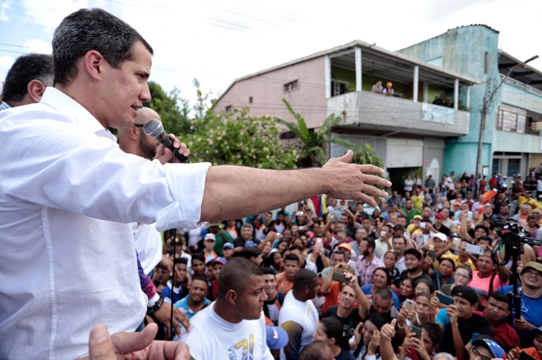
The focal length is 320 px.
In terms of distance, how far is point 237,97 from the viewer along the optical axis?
1884 centimetres

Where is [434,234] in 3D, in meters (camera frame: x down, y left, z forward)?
(1.13, -3.40, 6.73)

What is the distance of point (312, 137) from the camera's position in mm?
12758

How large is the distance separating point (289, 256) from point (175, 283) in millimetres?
1720

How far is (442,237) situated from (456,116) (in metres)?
14.7

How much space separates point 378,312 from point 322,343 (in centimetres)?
134

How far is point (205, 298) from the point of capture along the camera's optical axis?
4.02 meters

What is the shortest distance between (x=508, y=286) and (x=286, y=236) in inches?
158

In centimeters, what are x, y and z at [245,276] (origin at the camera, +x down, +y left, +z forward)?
(77, 20, 259)

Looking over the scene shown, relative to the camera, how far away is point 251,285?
257cm

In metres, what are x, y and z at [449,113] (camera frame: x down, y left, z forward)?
(-3.68, -9.79, 17.75)

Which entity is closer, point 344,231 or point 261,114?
point 344,231

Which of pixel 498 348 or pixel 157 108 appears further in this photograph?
pixel 157 108

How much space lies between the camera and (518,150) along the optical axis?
2391cm

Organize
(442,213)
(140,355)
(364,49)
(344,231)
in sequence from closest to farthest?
(140,355), (344,231), (442,213), (364,49)

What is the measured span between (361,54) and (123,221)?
14201 millimetres

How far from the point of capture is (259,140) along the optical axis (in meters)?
11.1

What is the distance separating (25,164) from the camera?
2.81 ft

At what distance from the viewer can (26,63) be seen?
5.44 feet

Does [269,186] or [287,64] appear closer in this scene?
[269,186]

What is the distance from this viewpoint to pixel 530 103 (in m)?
23.1

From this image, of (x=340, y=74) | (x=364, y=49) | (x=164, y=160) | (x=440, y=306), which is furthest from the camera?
(x=340, y=74)

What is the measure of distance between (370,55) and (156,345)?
14626 millimetres
